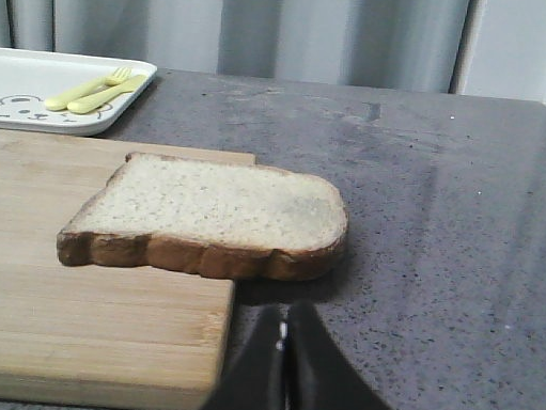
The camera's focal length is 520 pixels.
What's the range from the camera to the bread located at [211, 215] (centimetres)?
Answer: Looks like 27.7 cm.
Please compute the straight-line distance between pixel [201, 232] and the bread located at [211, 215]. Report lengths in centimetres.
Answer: It's about 1.9 cm.
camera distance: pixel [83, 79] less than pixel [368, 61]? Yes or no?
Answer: yes
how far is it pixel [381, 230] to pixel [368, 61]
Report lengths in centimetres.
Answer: roughly 44.7 cm
